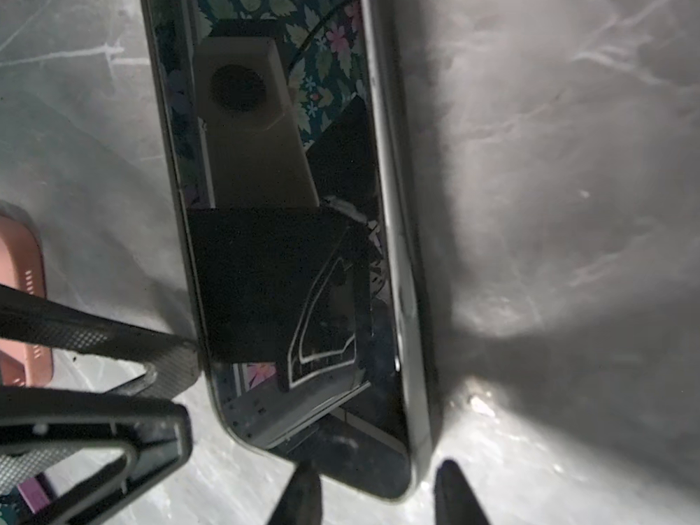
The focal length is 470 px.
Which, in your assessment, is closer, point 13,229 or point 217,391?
point 217,391

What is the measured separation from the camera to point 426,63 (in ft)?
0.323

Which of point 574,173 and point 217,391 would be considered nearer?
point 574,173

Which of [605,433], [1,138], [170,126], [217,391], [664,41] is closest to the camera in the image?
[664,41]

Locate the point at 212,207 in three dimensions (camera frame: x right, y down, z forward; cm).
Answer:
(-3.5, -1.4, 12.1)

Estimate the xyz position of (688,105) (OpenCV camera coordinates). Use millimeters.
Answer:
(59, -26, 77)

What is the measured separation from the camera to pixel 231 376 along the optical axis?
0.138 metres

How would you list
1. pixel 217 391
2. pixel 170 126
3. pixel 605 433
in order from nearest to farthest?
pixel 605 433
pixel 170 126
pixel 217 391

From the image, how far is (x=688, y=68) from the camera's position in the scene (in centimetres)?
7.6

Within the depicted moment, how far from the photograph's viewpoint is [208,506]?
18.6 cm

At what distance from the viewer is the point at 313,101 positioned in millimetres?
101

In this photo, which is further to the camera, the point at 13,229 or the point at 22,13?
the point at 13,229

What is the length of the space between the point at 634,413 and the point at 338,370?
0.213 feet

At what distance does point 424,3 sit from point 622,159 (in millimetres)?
50

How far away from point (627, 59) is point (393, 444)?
92 millimetres

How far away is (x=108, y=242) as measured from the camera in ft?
0.580

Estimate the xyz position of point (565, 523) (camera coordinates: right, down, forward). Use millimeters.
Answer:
(50, 56, 111)

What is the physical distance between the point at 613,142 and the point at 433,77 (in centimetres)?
3.8

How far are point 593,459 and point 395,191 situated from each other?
6.9 centimetres

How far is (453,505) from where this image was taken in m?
0.081

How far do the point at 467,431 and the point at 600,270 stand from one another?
5.0 centimetres

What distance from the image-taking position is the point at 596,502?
0.106 m

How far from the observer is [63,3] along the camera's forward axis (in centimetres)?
15.6
